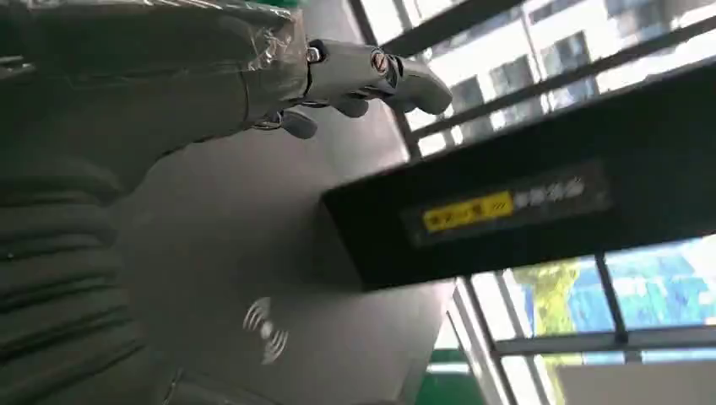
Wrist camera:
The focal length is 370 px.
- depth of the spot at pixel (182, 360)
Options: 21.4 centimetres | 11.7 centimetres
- 21.4 centimetres
